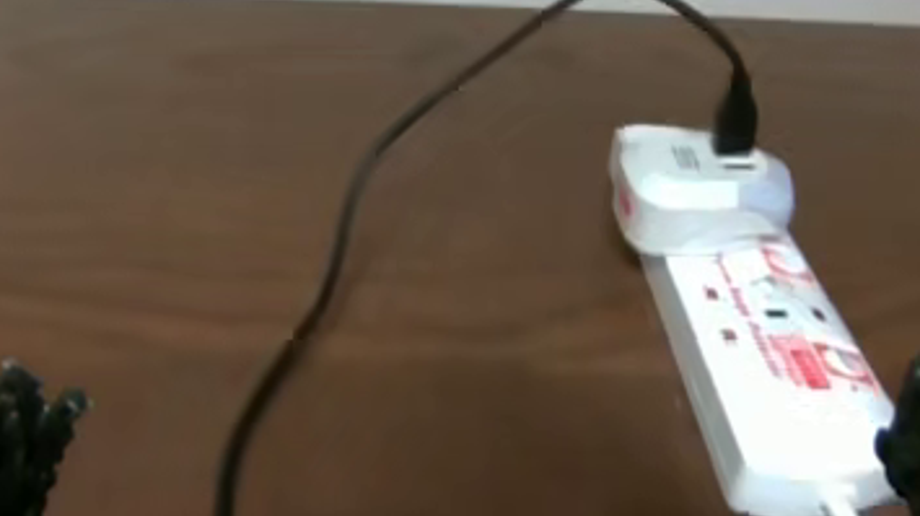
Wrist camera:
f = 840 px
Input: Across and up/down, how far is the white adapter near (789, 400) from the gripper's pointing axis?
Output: Move 4.4 inches right and 4.9 inches down.
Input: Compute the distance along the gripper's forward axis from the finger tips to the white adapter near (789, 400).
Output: 5.8 inches or so.
